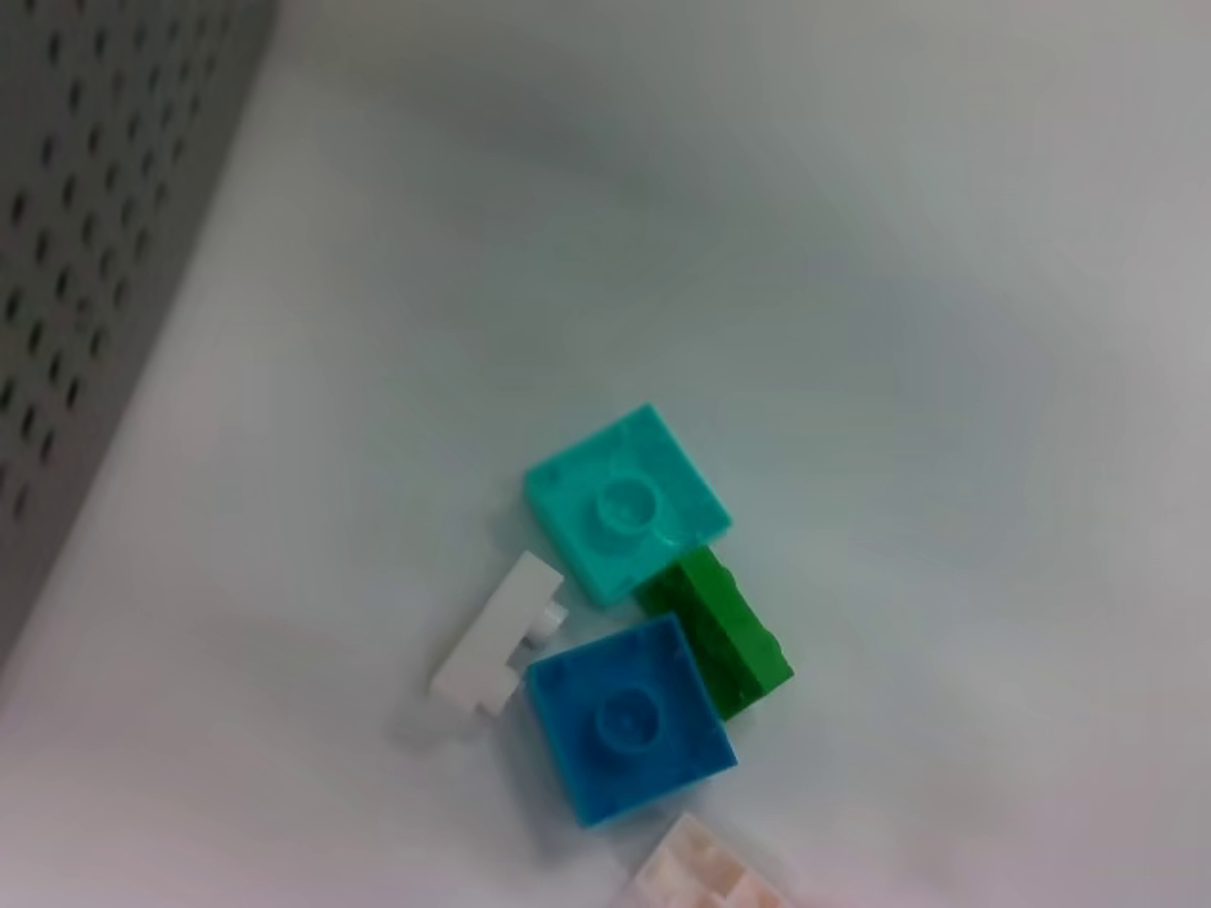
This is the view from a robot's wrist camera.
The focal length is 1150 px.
the block near x=627, y=502 span across ... 1.3 inches
